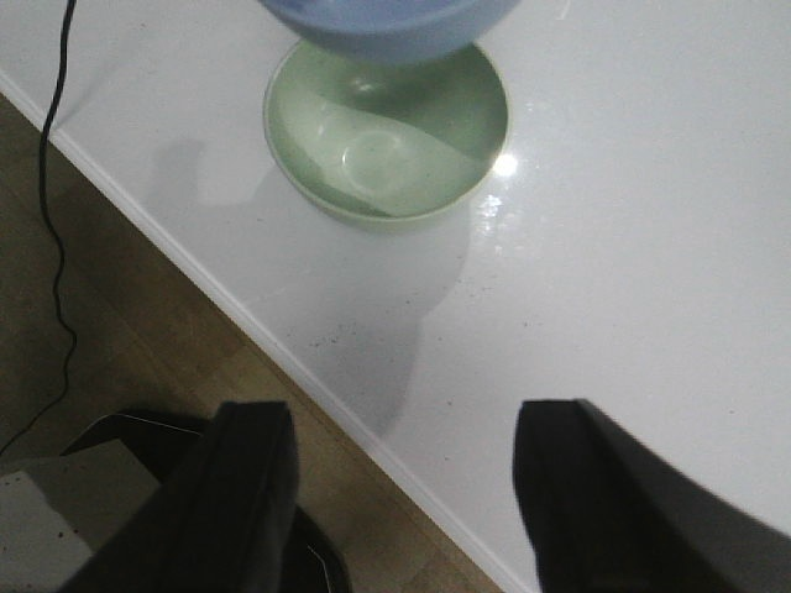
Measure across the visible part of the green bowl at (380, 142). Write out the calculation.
Real span: about 12.6 cm
Edge pixels: (266, 129), (505, 135)
Span in pixels = sqrt((505 - 266)^2 + (135 - 129)^2) = 239 px
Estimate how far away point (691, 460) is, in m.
0.330
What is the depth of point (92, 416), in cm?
109.9
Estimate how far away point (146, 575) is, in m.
0.071
